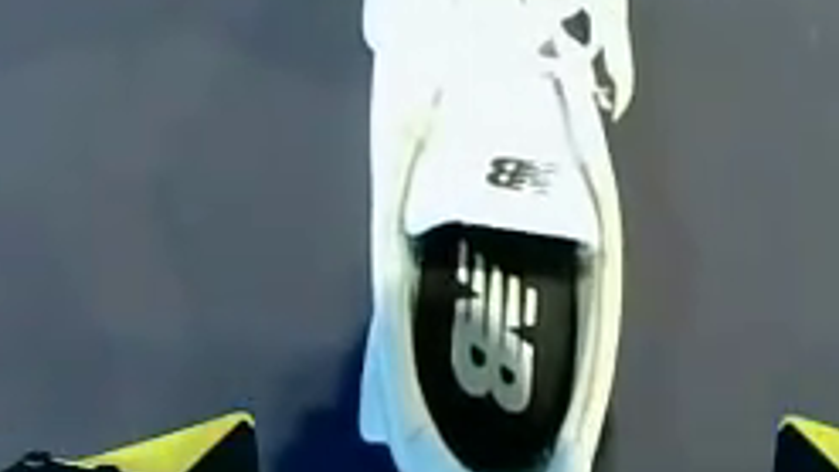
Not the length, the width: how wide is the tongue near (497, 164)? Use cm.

4.3cm

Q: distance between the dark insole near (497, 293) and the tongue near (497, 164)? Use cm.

3.6cm

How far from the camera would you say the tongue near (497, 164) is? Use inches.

7.7in

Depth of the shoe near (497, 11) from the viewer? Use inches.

8.7in

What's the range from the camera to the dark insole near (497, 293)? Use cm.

19.8cm

